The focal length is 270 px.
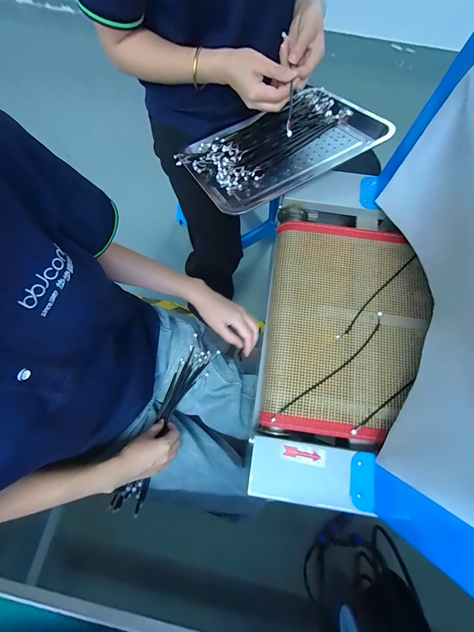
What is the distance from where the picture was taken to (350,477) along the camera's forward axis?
0.419 meters

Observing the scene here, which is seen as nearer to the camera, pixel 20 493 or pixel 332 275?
pixel 20 493

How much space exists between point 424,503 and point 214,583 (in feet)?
2.836

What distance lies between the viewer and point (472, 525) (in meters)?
0.241

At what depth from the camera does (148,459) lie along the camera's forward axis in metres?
0.434

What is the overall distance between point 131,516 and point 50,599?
31.67 inches

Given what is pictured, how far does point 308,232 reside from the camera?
546 mm

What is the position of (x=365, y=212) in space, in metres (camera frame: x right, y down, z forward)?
(0.263, -0.212, 0.561)

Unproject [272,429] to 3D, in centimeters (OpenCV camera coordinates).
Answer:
(5.8, 18.7, 45.0)

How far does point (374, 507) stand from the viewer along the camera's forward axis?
1.317 ft

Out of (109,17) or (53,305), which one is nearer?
(53,305)

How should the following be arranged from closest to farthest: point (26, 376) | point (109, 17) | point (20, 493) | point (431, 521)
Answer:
point (26, 376) < point (431, 521) < point (20, 493) < point (109, 17)

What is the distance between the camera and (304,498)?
40.9 cm

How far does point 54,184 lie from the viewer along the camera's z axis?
274 mm

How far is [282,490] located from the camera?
41.4 cm

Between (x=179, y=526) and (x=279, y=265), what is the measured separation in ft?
3.275

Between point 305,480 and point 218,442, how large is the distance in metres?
0.221

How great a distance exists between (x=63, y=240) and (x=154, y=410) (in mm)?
371

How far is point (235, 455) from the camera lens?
1.921 ft

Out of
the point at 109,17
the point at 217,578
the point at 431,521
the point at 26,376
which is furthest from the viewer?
the point at 217,578

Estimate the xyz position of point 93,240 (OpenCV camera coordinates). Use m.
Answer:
(-0.179, -0.094, 0.342)

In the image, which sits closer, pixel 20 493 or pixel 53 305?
pixel 53 305

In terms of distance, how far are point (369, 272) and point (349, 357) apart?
172 mm
